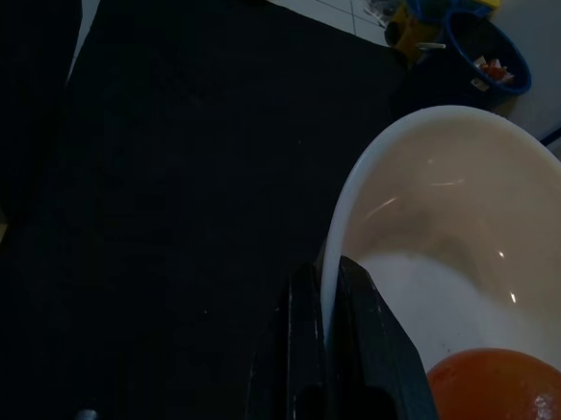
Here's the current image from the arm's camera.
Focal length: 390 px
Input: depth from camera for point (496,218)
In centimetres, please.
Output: Roughly 15.9 cm from the viewpoint.
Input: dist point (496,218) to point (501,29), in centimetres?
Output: Looks like 129.8 cm.
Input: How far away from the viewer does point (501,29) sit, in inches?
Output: I'd say 46.1 in.
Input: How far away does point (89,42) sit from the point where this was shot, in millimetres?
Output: I'd say 890 mm.
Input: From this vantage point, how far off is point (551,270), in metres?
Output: Roughly 0.157 m.
